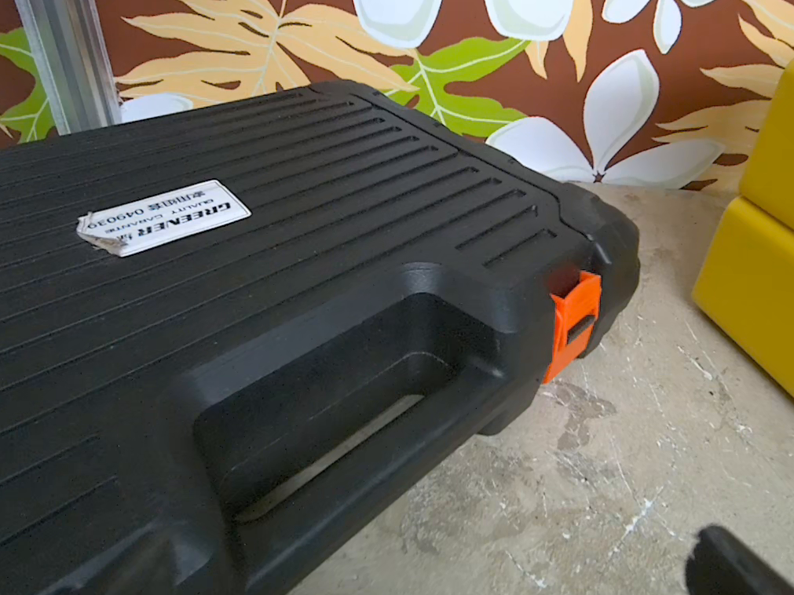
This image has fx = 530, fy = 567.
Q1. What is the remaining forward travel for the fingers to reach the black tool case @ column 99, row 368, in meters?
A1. 0.074 m

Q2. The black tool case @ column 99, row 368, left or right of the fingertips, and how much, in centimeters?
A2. left 10.9 cm

